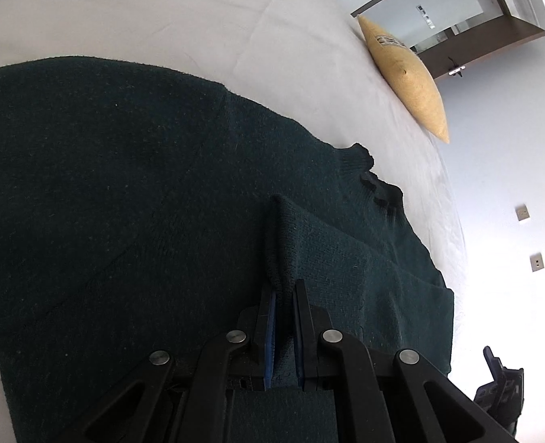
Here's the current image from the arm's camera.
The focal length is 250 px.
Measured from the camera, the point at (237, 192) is 12.8 centimetres away.
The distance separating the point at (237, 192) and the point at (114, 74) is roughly 9.8 centimetres.
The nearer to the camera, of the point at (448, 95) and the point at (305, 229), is the point at (305, 229).
